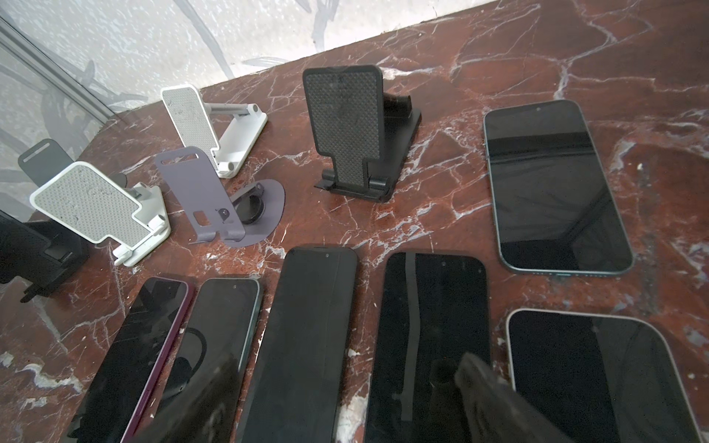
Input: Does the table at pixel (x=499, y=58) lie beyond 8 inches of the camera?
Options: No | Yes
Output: Yes
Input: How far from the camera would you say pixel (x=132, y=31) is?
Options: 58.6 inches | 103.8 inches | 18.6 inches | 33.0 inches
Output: 18.6 inches
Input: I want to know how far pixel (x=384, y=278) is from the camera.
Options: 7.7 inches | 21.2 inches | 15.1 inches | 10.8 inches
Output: 7.7 inches
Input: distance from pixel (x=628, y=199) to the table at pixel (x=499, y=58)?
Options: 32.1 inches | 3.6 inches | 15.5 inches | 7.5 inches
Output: 7.5 inches
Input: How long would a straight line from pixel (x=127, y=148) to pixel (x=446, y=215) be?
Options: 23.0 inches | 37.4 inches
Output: 23.0 inches
